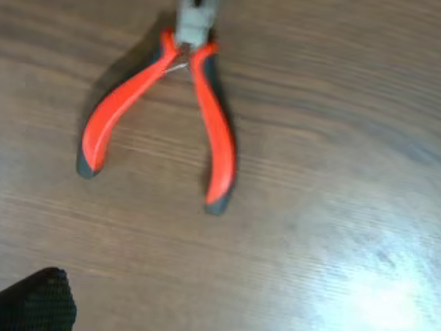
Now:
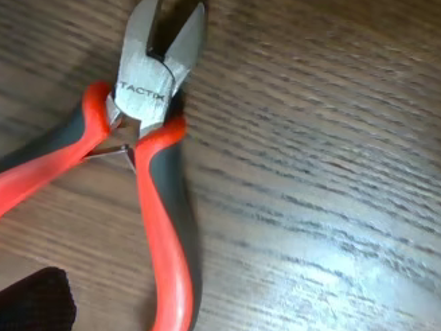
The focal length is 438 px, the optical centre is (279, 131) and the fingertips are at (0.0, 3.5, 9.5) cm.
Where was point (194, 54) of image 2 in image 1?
[217, 4]
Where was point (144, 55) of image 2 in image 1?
[190, 7]
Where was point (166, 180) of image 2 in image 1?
[209, 78]
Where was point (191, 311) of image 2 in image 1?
[234, 164]
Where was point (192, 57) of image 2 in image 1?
[217, 6]
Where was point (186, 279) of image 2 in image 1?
[229, 141]
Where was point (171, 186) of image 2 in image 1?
[212, 82]
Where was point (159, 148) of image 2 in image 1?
[204, 56]
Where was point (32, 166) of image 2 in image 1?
[133, 81]
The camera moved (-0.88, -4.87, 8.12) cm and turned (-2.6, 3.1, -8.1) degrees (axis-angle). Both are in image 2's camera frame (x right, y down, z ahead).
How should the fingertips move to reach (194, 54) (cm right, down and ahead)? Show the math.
In image 1: (217, 4)
Lens distortion: small
Corrected for the turn = (217, 4) rotated by (2.6, -3.1, 8.1) degrees = (212, -28)
Shift in y = -28 - 54 = -82 px
Pixels from centre = -28 - 131 = -159 px
Depth = (focal length × move down - pixels from centre × move ahead) / shift = (438 × (-4.87) - (-159) × 8.12) / (-82) = (-2133.06 - (-1291.08)) / (-82) = -841.98 / (-82) = 10.3 cm
Right of the camera = (x - centre x) × depth / focal length = (194 - 279) × 10.3 / 438 = -2.0 cm
Down from the camera = (y - centre y) × depth / focal length = (54 - 131) × 10.3 / 438 = -1.8 cm
Offset = (right, down, depth) - fingertips = (-2.0, -1.8, 10.3) - (0.0, 3.5, 9.5) = (-2.0, -5.3, 0.8) cm
Is that point where the fingertips would close? no
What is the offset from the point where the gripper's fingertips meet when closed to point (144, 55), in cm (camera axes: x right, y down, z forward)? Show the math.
In image 1: (190, 7)
Lens distortion: small
Corrected for the turn = (190, 7) rotated by (2.6, -3.1, 8.1) degrees = (184, -30)
Shift in y = -30 - 55 = -85 px
Pixels from centre = -30 - 131 = -161 px
Depth = (focal length × move down - pixels from centre × move ahead) / shift = (438 × (-4.87) - (-161) × 8.12) / (-85) = (-2133.06 - (-1307.32)) / (-85) = -825.74 / (-85) = 9.7 cm
Right of the camera = (x - centre x) × depth / focal length = (144 - 279) × 9.7 / 438 = -3.0 cm
Down from the camera = (y - centre y) × depth / focal length = (55 - 131) × 9.7 / 438 = -1.7 cm
Offset = (right, down, depth) - fingertips = (-3.0, -1.7, 9.7) - (0.0, 3.5, 9.5) = (-3.0, -5.2, 0.2) cm
Is that point where the fingertips would close? no
